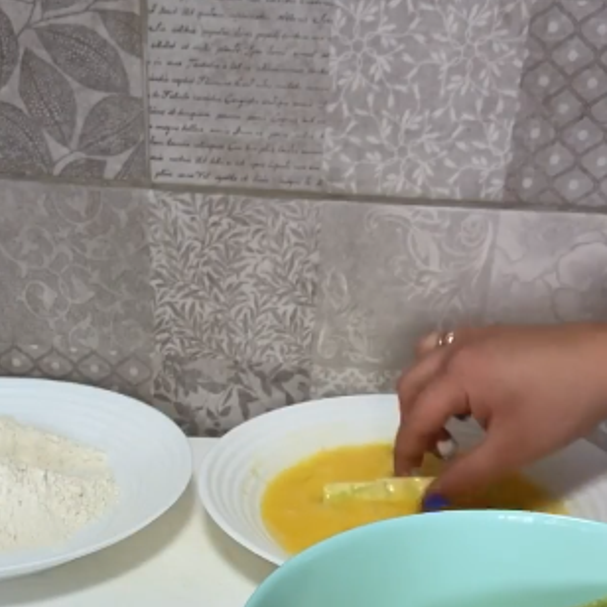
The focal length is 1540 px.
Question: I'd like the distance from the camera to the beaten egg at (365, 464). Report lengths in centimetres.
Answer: approx. 88.4 centimeters

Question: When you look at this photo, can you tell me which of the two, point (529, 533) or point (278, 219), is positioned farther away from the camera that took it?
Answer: point (278, 219)

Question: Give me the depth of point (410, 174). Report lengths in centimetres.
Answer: approx. 86.4 centimeters

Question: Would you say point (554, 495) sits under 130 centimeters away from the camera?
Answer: yes

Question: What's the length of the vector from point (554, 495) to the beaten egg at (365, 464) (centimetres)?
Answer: approx. 10.9 centimeters

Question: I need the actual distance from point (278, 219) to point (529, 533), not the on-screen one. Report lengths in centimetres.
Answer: approx. 26.5 centimeters

